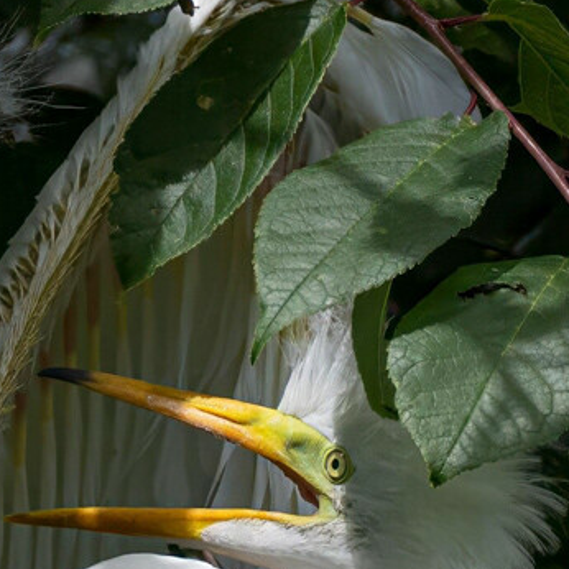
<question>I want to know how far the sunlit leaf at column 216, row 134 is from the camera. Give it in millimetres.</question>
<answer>~680 millimetres</answer>
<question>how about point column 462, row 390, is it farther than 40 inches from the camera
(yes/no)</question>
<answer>no</answer>
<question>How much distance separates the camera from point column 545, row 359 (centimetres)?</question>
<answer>~61.0 centimetres</answer>
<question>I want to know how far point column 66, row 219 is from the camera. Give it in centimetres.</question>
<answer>~92.4 centimetres</answer>
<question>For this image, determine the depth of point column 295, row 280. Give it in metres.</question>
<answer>~0.624 metres</answer>
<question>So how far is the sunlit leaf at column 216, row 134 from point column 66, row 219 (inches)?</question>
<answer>~9.8 inches</answer>
